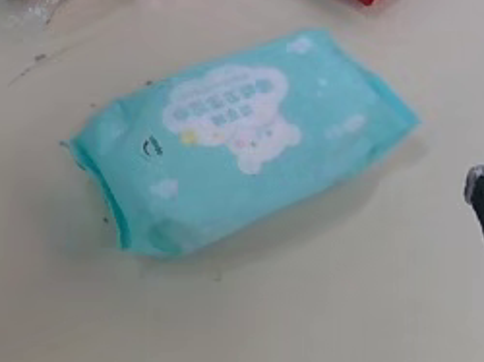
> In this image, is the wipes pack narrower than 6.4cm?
Yes.
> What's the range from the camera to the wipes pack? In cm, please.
Roughly 21.2cm.
